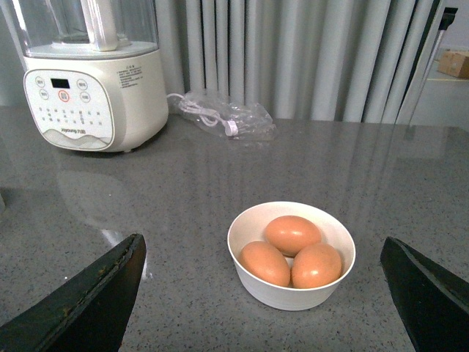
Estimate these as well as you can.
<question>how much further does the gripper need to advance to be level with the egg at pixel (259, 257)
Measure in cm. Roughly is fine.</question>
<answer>The egg at pixel (259, 257): 11 cm.</answer>
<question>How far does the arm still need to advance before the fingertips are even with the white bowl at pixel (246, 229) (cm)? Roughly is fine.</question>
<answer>That'd be 16 cm.</answer>
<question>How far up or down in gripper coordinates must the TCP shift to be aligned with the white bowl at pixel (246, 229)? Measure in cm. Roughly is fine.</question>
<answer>Go 12 cm down.</answer>
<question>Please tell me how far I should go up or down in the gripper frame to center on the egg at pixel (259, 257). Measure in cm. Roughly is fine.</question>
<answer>Move 12 cm down.</answer>
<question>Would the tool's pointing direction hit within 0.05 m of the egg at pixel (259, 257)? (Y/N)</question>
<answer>N</answer>
